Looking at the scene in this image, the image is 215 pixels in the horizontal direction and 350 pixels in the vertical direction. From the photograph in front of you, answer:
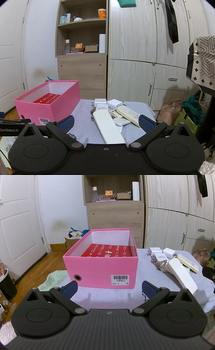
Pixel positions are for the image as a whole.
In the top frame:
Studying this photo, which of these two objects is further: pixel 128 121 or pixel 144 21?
pixel 144 21

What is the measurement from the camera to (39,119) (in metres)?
0.276

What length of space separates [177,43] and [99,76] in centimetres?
76.2

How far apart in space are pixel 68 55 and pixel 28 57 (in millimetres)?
1022

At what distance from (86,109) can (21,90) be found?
1.452 metres

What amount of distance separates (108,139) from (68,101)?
0.738 feet

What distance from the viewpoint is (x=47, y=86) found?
515 millimetres

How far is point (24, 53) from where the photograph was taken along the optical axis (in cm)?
111.8

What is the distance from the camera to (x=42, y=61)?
47.50 inches

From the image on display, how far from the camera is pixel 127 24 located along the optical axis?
63.4 centimetres

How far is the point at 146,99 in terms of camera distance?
0.830m

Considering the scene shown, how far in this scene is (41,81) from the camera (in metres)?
1.308

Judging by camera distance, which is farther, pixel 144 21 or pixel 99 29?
pixel 99 29

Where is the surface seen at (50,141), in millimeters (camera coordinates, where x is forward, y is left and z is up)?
(53, 37, -32)

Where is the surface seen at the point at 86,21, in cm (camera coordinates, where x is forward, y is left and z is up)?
(70.9, 17.0, 62.2)

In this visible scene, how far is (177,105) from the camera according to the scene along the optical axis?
727 mm

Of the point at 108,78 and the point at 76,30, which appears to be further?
the point at 76,30
